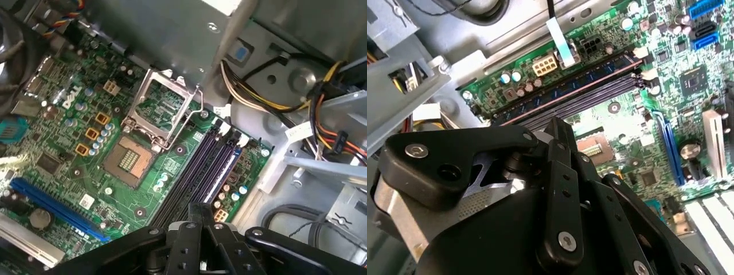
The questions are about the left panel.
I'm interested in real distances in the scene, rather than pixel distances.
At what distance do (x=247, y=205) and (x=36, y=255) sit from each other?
0.699 ft

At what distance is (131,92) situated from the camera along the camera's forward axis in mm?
230

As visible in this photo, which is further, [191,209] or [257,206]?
[257,206]

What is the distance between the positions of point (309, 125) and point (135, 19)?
0.541 feet

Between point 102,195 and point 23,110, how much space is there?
109 mm

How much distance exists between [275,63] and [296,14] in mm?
49

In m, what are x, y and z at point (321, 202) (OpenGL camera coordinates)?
(0.147, -0.067, -0.240)

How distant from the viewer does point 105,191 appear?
9.03 inches

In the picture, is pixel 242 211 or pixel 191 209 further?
pixel 242 211

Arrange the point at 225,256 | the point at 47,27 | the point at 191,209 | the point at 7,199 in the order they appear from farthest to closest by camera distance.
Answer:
the point at 7,199
the point at 47,27
the point at 191,209
the point at 225,256

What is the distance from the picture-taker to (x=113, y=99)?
0.754 feet

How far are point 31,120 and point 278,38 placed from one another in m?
0.272

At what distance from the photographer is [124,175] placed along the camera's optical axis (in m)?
0.227

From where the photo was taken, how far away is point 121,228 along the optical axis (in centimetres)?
22.9

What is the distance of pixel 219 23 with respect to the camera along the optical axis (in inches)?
3.74

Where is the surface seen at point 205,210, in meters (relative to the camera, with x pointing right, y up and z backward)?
(0.014, -0.045, -0.144)

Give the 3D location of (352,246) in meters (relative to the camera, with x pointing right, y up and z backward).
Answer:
(0.179, -0.114, -0.239)

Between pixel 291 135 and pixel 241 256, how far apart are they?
15.2 centimetres

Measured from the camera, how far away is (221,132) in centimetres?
21.5

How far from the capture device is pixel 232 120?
239mm

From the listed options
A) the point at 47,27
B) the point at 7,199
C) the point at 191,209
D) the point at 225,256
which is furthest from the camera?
the point at 7,199

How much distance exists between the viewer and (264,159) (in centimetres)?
23.0

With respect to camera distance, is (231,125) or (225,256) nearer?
(225,256)
